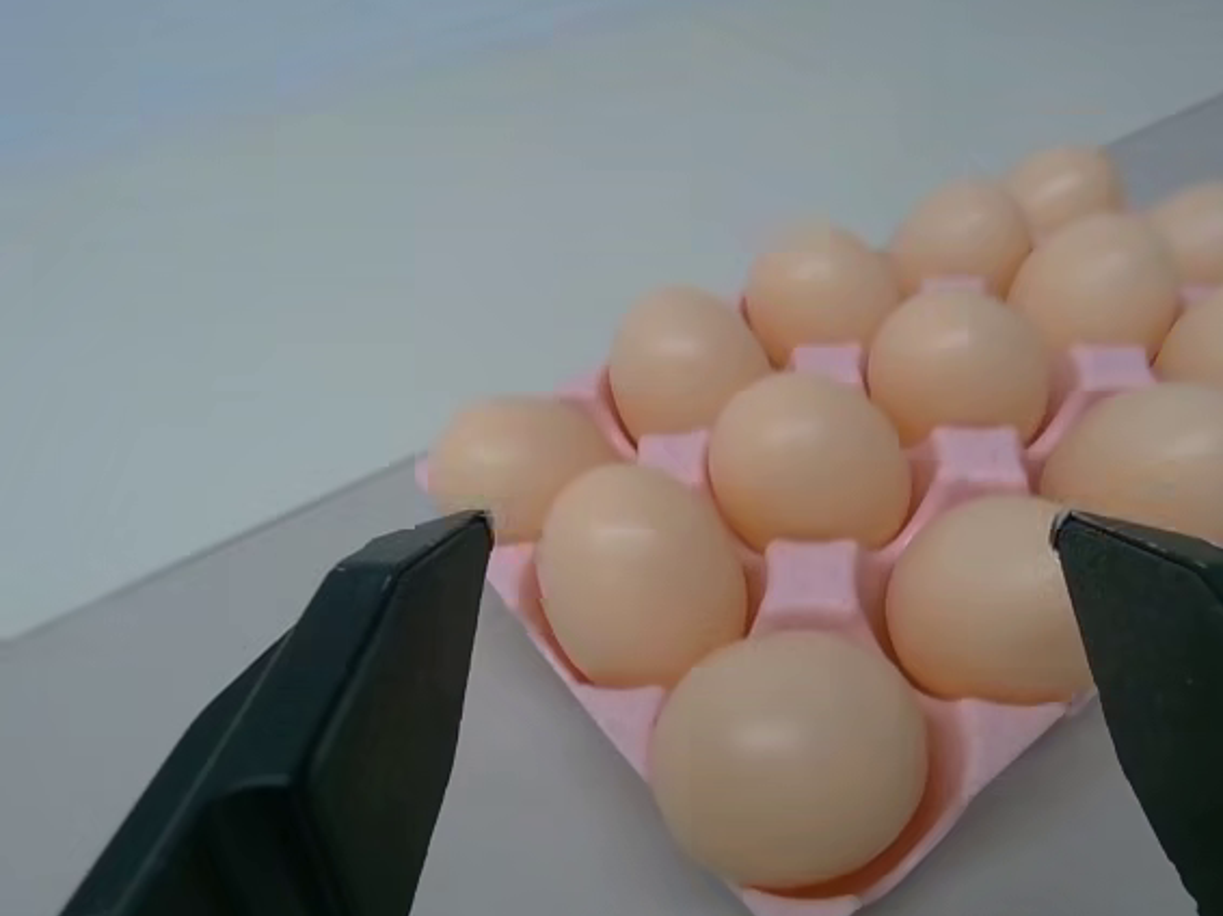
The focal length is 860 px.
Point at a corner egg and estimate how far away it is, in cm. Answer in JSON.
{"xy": [789, 757], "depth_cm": 12.2}
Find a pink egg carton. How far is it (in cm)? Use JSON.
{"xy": [815, 584], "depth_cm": 15.5}
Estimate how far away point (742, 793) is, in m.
0.122
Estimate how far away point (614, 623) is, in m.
0.152
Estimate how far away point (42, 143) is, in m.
0.454
